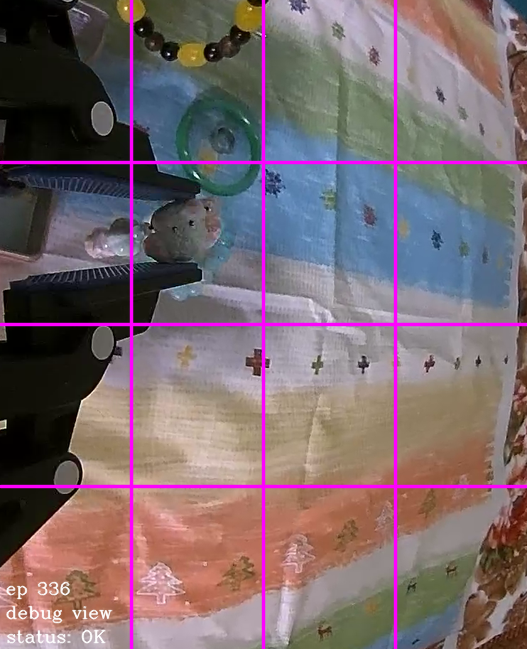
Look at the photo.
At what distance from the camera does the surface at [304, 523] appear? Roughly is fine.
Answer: approx. 367 millimeters
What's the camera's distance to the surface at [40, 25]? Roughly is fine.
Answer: approx. 57 millimeters
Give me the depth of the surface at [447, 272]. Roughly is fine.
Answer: approx. 474 millimeters
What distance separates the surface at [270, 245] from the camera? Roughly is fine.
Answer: approx. 331 millimeters
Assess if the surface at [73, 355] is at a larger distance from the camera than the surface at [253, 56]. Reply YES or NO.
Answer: NO
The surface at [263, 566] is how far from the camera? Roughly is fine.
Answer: approx. 345 millimeters
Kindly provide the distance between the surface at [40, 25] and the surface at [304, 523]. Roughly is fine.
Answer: approx. 395 millimeters
